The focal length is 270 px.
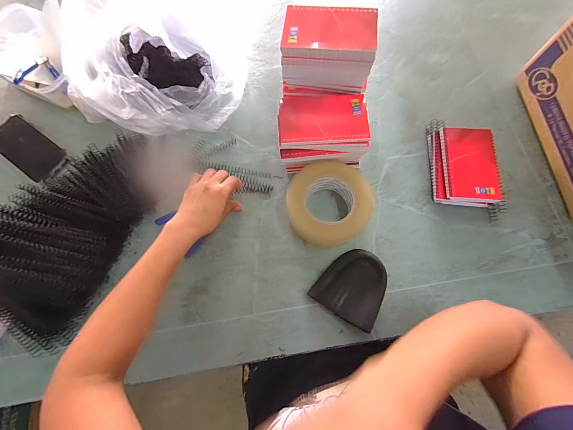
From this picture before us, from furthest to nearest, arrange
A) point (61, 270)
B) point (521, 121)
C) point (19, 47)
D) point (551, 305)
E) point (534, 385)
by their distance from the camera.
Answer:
1. point (19, 47)
2. point (521, 121)
3. point (551, 305)
4. point (61, 270)
5. point (534, 385)

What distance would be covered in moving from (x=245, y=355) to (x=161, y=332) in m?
0.14

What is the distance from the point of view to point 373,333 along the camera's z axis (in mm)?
403

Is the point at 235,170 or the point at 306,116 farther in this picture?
the point at 235,170

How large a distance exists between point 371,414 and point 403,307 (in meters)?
0.28

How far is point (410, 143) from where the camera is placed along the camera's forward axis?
0.50 metres

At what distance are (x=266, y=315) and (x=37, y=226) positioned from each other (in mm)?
355

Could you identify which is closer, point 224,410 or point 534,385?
point 534,385

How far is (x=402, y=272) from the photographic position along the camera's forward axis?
42.8cm

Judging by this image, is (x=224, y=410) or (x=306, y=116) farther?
(x=224, y=410)

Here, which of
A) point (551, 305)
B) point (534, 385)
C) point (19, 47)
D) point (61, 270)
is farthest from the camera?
point (19, 47)

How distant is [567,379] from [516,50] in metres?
0.60

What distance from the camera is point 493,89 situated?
1.697 ft

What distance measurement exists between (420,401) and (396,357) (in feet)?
0.15

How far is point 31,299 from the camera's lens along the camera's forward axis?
0.38m

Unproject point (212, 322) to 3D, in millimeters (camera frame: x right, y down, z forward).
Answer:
(-116, 170, 424)

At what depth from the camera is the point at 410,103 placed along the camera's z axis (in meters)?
0.53

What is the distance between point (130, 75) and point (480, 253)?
2.179 ft

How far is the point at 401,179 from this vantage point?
1.554ft

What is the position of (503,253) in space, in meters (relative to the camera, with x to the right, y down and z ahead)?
(0.348, 0.062, 0.431)

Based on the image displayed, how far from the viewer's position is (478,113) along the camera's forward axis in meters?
0.51

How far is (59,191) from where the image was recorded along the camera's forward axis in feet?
1.47

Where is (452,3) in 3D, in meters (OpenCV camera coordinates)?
(0.366, -0.467, 0.593)
